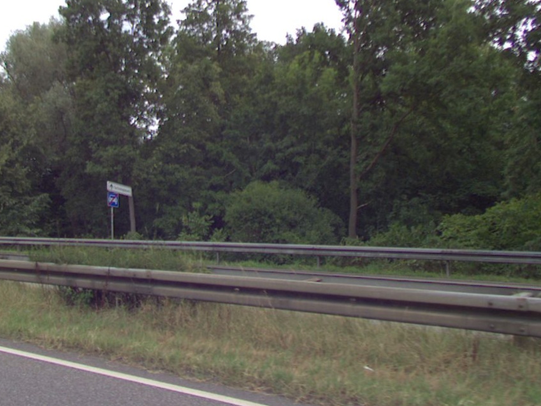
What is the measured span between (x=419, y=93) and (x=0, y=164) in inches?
879

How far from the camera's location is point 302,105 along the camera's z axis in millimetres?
36665

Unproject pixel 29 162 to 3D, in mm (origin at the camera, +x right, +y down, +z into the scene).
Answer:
(-14451, -2355, 36551)

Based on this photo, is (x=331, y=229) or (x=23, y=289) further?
(x=331, y=229)

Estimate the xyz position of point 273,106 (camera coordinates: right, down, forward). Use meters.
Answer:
(0.12, -5.26, 36.19)

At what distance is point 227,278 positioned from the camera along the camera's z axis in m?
6.84

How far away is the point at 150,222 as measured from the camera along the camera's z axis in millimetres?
41114

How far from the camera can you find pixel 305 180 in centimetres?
3514

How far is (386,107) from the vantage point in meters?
35.9

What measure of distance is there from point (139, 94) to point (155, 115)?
8.53 meters

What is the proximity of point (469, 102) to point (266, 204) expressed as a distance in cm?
883

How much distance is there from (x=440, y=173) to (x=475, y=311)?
2863cm

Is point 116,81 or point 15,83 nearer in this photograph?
point 116,81

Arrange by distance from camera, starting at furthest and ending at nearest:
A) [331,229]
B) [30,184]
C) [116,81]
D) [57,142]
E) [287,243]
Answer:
1. [57,142]
2. [30,184]
3. [116,81]
4. [331,229]
5. [287,243]

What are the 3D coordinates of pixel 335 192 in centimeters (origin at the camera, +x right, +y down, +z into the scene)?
(381, -61, 3986)

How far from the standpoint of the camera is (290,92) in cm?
3710

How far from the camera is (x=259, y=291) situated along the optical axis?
24.7 feet

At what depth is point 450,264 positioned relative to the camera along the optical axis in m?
21.3

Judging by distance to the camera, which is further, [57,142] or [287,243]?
[57,142]

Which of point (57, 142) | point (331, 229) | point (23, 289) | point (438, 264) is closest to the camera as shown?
point (23, 289)

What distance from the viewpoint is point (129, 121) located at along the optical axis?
34.6m

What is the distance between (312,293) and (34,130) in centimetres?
3514

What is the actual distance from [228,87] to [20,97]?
50.1 feet
